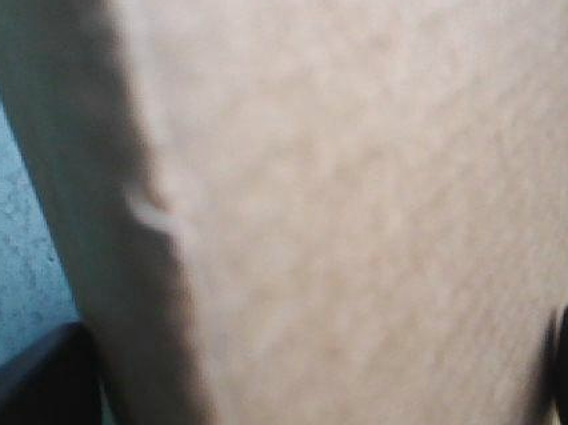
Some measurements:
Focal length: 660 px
1. is the camera less than 8 cm away from pixel column 151, row 84
(yes/no)
yes
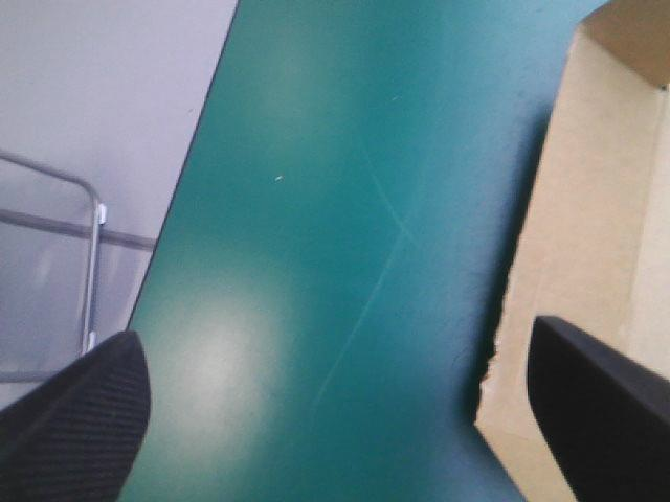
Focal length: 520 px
2. is the camera less than 4.2 cm away from pixel column 70, row 418
(yes/no)
no
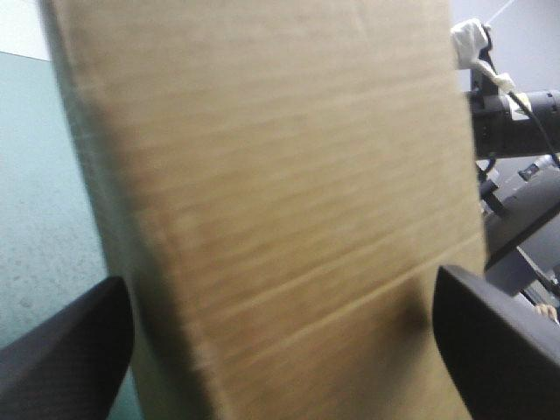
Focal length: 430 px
3. is the camera less than 20 cm away from pixel column 16, row 255
(yes/no)
no
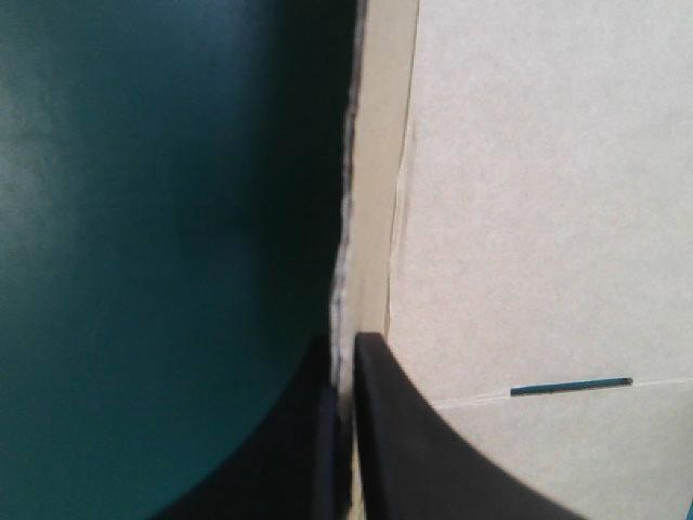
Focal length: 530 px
4. is the camera less than 9 cm away from pixel column 65, row 233
(yes/no)
no
